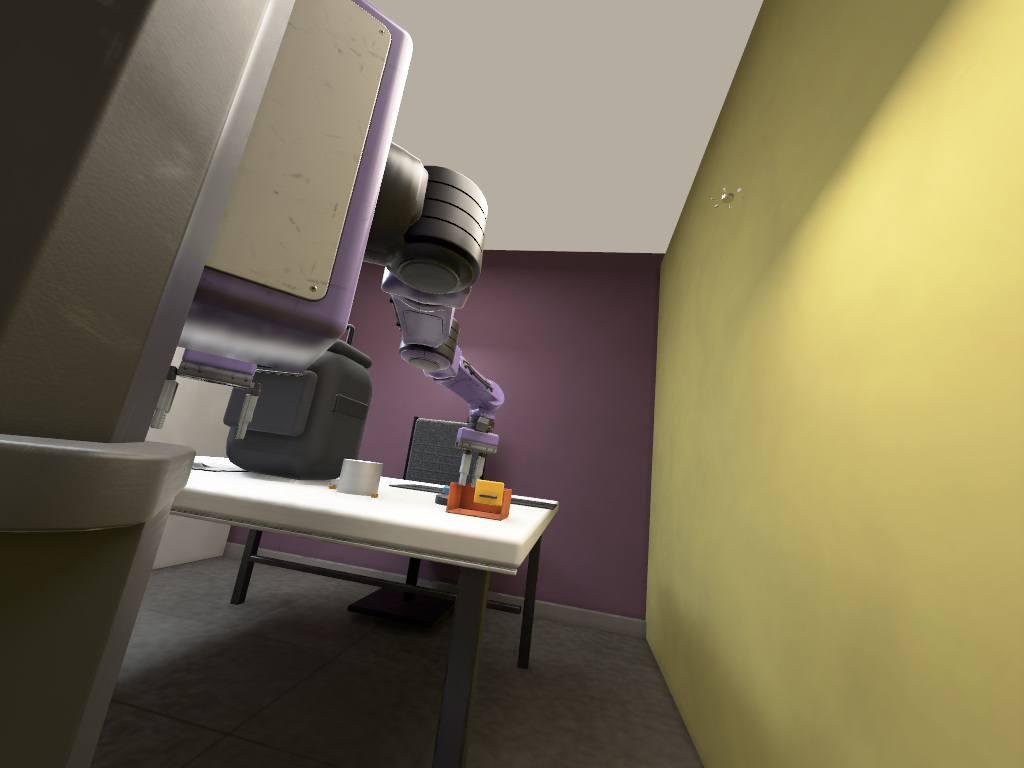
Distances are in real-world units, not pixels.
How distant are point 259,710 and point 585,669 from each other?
4.351 ft

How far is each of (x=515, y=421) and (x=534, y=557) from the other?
1086 millimetres

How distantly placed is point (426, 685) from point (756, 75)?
2.521 m

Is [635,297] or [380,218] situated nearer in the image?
[380,218]

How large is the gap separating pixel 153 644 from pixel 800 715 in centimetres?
220.4

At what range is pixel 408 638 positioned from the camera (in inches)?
75.03

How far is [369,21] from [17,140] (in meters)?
0.262

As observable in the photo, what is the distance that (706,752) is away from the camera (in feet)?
4.077

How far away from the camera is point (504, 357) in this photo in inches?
114.73

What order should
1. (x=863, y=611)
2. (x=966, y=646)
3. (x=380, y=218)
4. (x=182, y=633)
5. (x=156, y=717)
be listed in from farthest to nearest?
1. (x=182, y=633)
2. (x=156, y=717)
3. (x=863, y=611)
4. (x=966, y=646)
5. (x=380, y=218)

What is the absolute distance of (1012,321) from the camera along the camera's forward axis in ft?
1.479

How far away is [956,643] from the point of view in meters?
0.483

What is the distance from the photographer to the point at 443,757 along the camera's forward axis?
63.0 centimetres

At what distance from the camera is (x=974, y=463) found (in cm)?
48.0

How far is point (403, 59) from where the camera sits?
27.9 cm

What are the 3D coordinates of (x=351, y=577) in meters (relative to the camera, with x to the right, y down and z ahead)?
(-0.809, 0.976, 1.953)

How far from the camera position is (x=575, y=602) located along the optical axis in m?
2.435

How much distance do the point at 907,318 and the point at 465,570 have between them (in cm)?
82.7

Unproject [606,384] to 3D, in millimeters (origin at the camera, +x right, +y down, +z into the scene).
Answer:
(669, 4, 2742)

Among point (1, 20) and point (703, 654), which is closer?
point (1, 20)

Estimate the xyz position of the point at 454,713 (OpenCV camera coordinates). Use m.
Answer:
(-0.095, 0.547, 0.643)

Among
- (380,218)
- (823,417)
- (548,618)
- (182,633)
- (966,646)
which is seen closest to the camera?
(380,218)

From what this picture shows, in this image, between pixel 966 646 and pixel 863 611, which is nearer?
pixel 966 646
